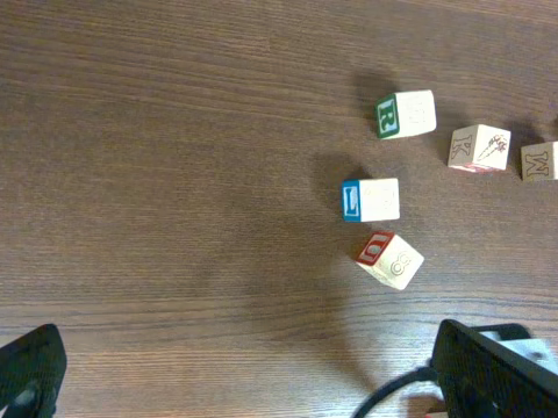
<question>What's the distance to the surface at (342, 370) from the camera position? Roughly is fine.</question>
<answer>303mm</answer>
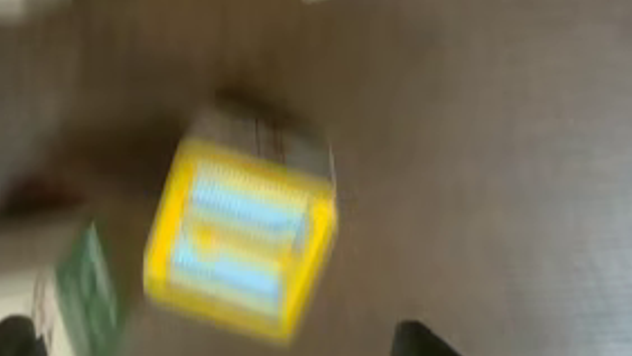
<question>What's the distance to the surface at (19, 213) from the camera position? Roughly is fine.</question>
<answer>165mm</answer>
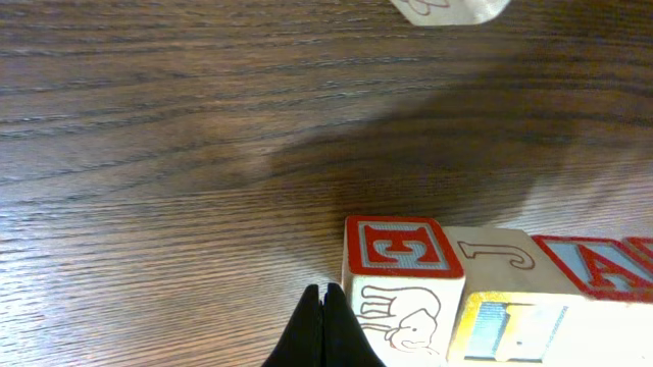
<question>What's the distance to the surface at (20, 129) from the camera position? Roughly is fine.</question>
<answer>73mm</answer>
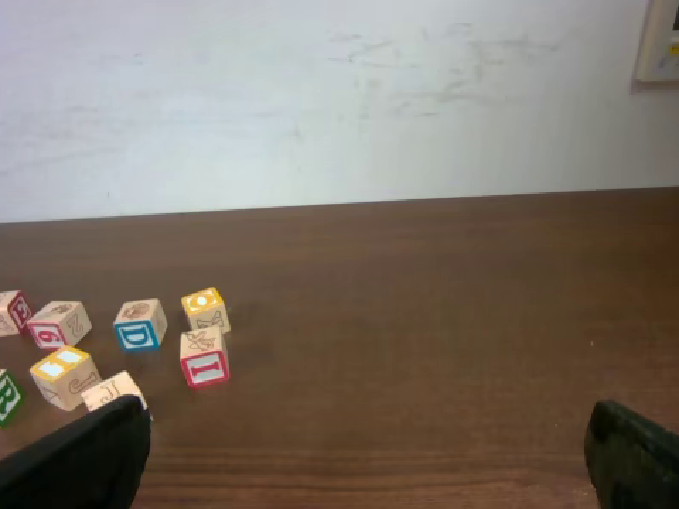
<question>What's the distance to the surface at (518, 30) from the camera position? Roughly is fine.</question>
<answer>507mm</answer>
